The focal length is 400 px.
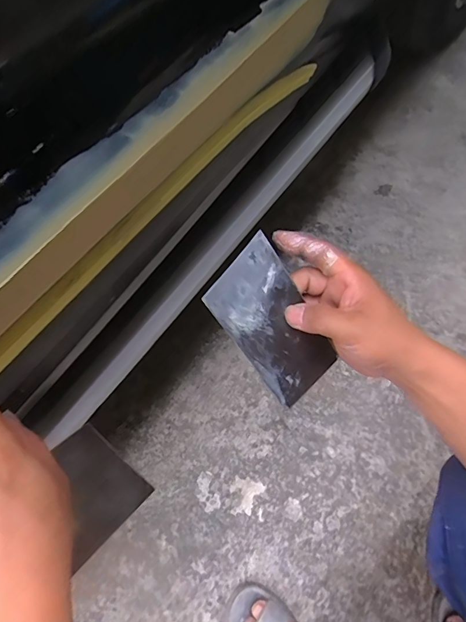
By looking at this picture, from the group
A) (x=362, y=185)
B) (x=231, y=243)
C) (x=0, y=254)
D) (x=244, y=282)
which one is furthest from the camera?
(x=362, y=185)

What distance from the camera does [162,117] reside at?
28.2 cm

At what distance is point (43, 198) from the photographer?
242 mm

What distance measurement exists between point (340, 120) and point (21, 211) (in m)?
0.524

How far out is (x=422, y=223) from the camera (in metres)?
0.904

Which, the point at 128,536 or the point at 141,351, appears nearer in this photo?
the point at 141,351

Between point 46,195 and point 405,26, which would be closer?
point 46,195

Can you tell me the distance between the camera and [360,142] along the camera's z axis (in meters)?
1.019

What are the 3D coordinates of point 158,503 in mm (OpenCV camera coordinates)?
(-129, 336, 681)

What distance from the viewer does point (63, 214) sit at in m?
0.256

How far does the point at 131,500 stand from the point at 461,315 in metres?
0.766

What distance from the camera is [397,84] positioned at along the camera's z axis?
3.244ft

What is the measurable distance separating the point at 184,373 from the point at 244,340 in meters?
0.455

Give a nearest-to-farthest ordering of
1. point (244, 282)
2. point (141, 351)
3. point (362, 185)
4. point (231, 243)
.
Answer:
point (244, 282) → point (141, 351) → point (231, 243) → point (362, 185)

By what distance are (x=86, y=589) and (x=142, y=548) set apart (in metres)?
0.111

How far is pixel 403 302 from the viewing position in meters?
0.833

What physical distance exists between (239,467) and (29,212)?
57.9 centimetres

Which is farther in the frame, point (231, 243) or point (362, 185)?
point (362, 185)

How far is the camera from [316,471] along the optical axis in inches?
27.23

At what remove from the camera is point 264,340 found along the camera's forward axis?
0.338 m

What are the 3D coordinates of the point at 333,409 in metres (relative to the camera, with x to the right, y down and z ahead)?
(0.188, 0.185, 0.735)

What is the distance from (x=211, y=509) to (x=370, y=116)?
37.10 inches

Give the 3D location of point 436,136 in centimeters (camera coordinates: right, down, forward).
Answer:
(50.9, -43.2, 103.1)
